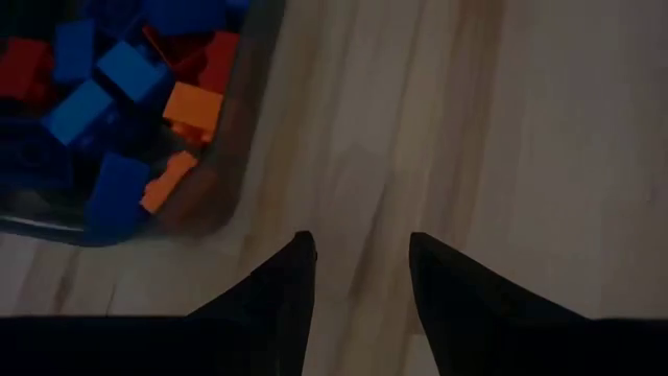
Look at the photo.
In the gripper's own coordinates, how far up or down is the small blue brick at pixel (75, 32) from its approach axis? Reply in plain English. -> The gripper's vertical error to the small blue brick at pixel (75, 32), expressed in its own frame, is 7.3 centimeters up.
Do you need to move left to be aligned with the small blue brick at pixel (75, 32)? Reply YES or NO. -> YES
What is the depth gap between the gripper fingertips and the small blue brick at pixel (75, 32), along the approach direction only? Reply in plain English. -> The axial distance from the jaws to the small blue brick at pixel (75, 32) is 9.2 centimeters.
